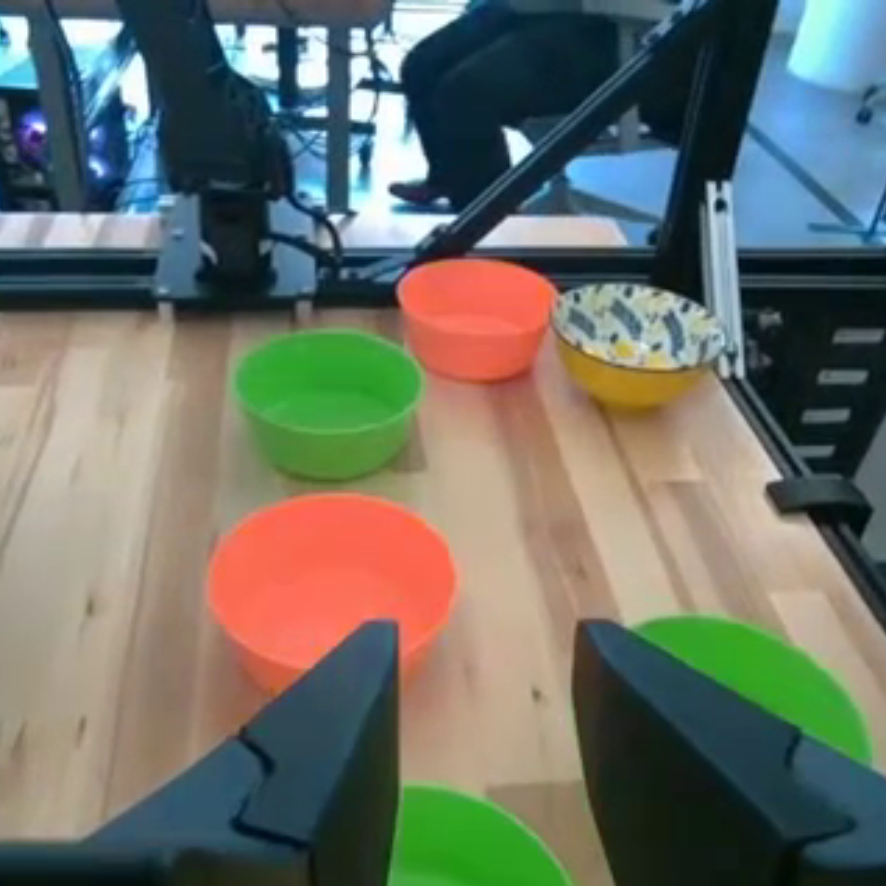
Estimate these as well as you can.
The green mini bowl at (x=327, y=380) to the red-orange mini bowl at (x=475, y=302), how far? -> about 15.8 centimetres
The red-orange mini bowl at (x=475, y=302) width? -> about 11.2 centimetres
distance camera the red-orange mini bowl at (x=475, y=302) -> about 71.0 centimetres
